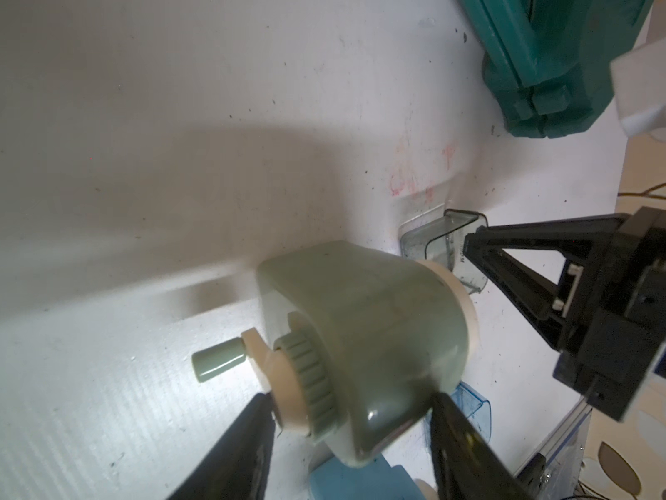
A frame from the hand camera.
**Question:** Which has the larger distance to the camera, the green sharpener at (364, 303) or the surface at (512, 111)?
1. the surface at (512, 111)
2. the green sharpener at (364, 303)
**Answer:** 1. the surface at (512, 111)

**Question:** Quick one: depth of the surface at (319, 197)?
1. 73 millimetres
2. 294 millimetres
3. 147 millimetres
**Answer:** 3. 147 millimetres

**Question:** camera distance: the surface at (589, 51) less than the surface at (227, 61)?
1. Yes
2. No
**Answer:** 2. No

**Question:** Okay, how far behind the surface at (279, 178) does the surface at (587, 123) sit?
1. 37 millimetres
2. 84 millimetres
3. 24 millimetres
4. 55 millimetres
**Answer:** 1. 37 millimetres

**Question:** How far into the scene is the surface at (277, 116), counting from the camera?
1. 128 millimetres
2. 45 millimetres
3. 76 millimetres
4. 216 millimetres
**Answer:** 1. 128 millimetres

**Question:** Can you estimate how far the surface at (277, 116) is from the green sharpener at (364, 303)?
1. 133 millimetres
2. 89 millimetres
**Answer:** 2. 89 millimetres

